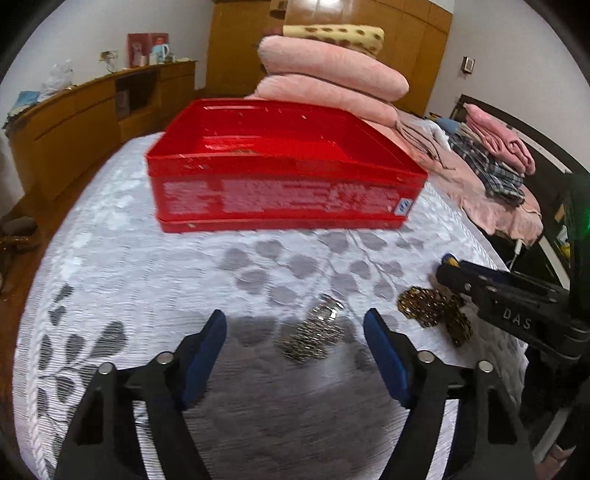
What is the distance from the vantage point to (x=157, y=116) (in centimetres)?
150.2

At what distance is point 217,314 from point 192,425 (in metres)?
0.064

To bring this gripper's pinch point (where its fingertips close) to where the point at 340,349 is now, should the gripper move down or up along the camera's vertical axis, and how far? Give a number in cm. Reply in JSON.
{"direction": "down", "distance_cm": 2.5}

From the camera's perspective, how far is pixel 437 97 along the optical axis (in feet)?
7.186

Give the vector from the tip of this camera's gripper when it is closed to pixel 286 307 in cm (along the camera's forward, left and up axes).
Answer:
(1.2, 0.5, -0.1)

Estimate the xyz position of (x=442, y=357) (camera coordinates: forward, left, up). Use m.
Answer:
(0.128, -0.109, -0.078)

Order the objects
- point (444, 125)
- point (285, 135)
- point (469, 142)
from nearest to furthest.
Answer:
point (285, 135), point (469, 142), point (444, 125)

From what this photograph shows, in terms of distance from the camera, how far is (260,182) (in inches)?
6.03

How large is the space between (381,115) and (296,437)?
106.3 cm

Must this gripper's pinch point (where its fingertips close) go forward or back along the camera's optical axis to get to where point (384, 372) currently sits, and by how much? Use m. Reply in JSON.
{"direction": "back", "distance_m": 0.051}

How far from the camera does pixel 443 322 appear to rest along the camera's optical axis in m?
0.150

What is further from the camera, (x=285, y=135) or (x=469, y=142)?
(x=469, y=142)

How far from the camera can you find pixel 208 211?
161mm

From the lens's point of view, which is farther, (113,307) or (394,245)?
(394,245)

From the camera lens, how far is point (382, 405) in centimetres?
10.3

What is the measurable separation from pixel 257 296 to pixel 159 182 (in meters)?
0.106

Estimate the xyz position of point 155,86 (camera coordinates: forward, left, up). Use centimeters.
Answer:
(134.1, 126.5, 149.5)

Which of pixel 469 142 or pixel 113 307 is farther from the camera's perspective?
pixel 469 142

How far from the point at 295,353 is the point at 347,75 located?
3.187 feet

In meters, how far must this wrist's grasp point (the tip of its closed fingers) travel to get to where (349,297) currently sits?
0.046

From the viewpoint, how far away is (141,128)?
53.35 inches

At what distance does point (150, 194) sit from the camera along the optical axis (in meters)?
0.198

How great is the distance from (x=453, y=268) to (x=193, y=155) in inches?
8.18

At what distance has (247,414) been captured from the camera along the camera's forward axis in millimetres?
93

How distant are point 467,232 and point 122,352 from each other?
398mm

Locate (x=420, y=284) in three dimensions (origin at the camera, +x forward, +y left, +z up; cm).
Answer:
(17.5, -10.9, -2.8)

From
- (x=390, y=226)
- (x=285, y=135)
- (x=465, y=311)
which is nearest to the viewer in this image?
(x=465, y=311)
